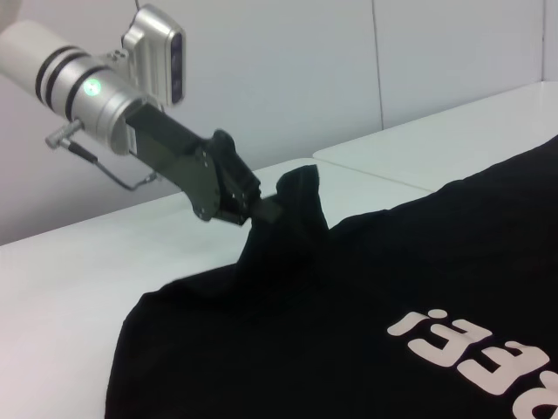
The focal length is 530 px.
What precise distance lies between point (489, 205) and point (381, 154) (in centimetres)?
28.3

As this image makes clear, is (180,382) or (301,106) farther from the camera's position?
(301,106)

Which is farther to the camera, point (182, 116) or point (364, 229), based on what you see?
point (182, 116)

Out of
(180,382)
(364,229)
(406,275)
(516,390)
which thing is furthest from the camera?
(364,229)

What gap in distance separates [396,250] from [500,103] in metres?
0.649

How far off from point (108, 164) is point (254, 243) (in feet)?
1.454

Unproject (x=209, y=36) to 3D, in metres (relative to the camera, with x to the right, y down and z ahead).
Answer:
(-0.116, -0.271, 0.827)

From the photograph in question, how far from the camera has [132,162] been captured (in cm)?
82.8

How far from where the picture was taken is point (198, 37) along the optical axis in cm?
82.1

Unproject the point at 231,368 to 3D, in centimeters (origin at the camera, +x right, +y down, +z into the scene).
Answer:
(-3.7, 11.1, 37.2)

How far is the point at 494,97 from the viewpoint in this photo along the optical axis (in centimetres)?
107.5

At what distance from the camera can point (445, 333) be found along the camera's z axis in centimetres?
37.5

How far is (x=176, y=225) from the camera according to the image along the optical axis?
68.1 centimetres

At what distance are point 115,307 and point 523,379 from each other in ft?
1.157

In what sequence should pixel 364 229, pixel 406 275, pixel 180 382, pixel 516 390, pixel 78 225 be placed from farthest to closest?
1. pixel 78 225
2. pixel 364 229
3. pixel 406 275
4. pixel 180 382
5. pixel 516 390

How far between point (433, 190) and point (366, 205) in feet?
0.279

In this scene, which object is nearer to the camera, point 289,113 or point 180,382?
point 180,382

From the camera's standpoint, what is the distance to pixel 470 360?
13.55 inches

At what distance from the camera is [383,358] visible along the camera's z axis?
36.0 cm

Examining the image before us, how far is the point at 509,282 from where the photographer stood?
0.424 meters

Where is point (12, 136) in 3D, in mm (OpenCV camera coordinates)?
(-380, -104, 747)

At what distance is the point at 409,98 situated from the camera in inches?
39.73

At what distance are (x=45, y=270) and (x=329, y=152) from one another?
1.585 ft
